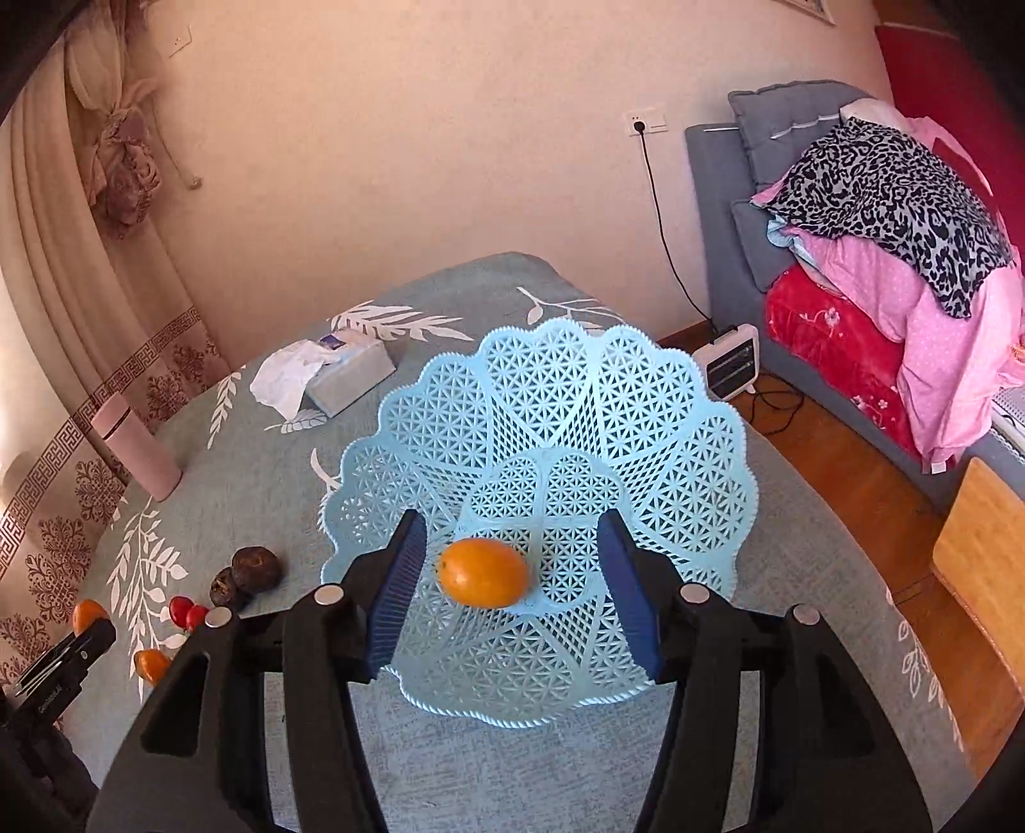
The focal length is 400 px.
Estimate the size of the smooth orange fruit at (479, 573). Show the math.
Physical size ≈ 4.3 cm
Endpoints: (437, 573), (529, 573)
Size in pixels = 529 - 437 = 92 px
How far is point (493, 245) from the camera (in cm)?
109.3
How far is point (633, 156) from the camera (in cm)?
103.4
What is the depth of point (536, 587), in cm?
18.8
